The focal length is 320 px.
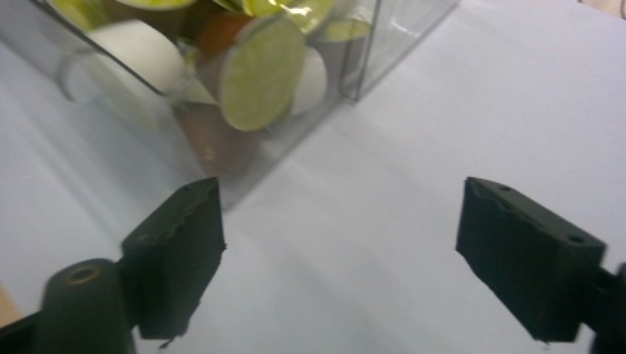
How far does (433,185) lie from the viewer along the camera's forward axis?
0.20m

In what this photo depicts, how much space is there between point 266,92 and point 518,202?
11.0 centimetres

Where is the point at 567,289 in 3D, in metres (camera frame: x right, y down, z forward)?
(0.051, 0.023, 0.063)

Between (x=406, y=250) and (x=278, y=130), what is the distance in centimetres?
10.8

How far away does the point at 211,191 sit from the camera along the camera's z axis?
0.09 m

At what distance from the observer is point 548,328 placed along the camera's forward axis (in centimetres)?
6.7

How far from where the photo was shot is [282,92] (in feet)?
0.52

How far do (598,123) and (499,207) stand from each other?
24.3 centimetres

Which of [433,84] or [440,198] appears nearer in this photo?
[440,198]

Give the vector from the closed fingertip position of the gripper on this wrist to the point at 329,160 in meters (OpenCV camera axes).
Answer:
(0.003, -0.017, 0.097)

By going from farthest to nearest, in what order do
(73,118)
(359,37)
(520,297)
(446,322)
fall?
(73,118) > (359,37) > (446,322) > (520,297)

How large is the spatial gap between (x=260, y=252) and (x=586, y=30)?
36.8 centimetres

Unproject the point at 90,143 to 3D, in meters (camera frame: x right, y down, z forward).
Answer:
(-0.144, -0.021, 0.207)

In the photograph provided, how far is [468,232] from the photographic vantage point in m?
0.09

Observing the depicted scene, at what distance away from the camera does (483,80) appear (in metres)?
0.26

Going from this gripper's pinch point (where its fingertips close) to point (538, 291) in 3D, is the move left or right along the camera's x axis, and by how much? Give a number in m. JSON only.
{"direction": "right", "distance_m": 0.039}

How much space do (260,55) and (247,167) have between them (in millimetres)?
75

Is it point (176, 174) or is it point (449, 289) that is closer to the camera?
point (449, 289)

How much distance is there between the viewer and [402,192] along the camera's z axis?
199mm

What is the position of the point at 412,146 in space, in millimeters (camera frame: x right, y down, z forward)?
(68, -20, 219)

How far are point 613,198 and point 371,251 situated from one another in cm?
16.7

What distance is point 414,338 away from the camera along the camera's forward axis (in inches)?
6.15

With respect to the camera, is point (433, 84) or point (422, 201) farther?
point (433, 84)

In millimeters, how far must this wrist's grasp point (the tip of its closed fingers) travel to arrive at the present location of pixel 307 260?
74

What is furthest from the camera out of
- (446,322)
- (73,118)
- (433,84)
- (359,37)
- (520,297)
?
(433,84)

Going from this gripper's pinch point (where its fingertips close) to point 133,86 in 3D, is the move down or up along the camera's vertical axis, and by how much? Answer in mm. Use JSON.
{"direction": "up", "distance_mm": 43}

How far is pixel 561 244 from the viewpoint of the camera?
0.06 m
